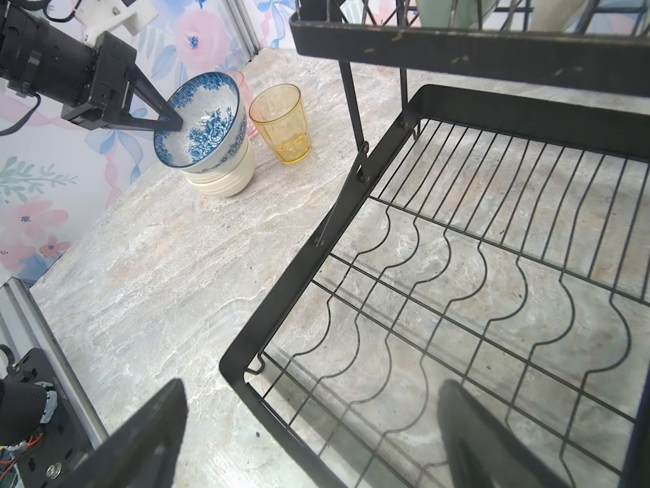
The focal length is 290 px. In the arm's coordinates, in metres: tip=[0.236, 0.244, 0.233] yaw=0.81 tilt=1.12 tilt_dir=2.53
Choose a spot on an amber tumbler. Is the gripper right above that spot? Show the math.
Amber tumbler: pixel (280, 122)
Going straight down, the gripper lands at: (377, 434)
Error right in the picture: about -0.079 m
Error up in the picture: about 0.342 m
Picture right, in the arm's axes = (cos(yaw), sin(yaw)) = (cos(0.81), sin(0.81)) = (0.689, 0.724)
Picture up, in the arm's axes = (-sin(yaw), cos(yaw)) = (-0.724, 0.689)
Move = error right * picture right + error up * picture up = -0.079 * (0.689, 0.724) + 0.342 * (-0.724, 0.689) = (-0.302, 0.178) m
New position = tip + move = (0.236, 0.244) + (-0.302, 0.178) = (-0.066, 0.422) m
Length of the move = sqrt((-0.302)^2 + 0.178^2) = 0.351 m
Lined up (within 0.02 m)? 0.351 >= 0.02, so no
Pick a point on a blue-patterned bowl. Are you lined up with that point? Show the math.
Blue-patterned bowl: pixel (208, 132)
Going straight down, the gripper lands at: (377, 434)
Error right in the picture: about -0.155 m
Error up in the picture: about 0.295 m
Picture right, in the arm's axes = (cos(yaw), sin(yaw)) = (cos(0.81), sin(0.81)) = (0.689, 0.724)
Picture up, in the arm's axes = (-sin(yaw), cos(yaw)) = (-0.724, 0.689)
Move = error right * picture right + error up * picture up = -0.155 * (0.689, 0.724) + 0.295 * (-0.724, 0.689) = (-0.320, 0.091) m
New position = tip + move = (0.236, 0.244) + (-0.320, 0.091) = (-0.084, 0.335) m
Length of the move = sqrt((-0.320)^2 + 0.091^2) = 0.333 m
Lined up (within 0.02 m)? 0.333 >= 0.02, so no
